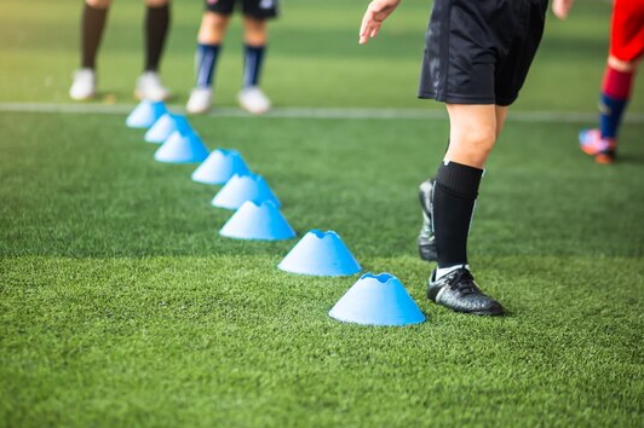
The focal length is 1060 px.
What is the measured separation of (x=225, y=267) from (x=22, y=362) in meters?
1.26

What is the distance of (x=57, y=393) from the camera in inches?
105

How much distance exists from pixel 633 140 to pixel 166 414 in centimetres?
613

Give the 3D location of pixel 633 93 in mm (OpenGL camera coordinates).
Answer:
(3181, 1229, -10732)

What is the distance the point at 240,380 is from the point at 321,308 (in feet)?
2.51

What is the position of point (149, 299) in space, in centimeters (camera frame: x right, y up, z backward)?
(-58, -29, -353)

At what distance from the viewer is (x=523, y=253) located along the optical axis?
15.2ft

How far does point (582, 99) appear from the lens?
10.1m

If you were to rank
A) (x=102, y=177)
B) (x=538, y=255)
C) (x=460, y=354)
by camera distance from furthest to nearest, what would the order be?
(x=102, y=177), (x=538, y=255), (x=460, y=354)

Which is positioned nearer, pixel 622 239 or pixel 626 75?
pixel 622 239

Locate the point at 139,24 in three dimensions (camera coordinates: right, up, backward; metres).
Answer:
(-2.62, 2.72, -15.23)

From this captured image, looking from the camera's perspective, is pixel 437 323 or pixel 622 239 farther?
pixel 622 239

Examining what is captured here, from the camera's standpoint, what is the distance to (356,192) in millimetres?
5706

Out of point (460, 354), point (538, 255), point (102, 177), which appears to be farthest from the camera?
point (102, 177)

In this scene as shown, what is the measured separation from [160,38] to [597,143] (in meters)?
3.57

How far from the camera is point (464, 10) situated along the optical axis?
12.0 ft

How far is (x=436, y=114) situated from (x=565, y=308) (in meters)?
5.13

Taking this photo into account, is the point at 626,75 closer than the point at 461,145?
No

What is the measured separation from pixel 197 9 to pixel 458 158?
16.2m

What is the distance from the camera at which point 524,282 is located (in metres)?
4.14

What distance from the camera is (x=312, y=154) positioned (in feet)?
22.2

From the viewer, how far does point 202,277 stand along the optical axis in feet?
12.6

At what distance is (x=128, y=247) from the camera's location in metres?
4.22
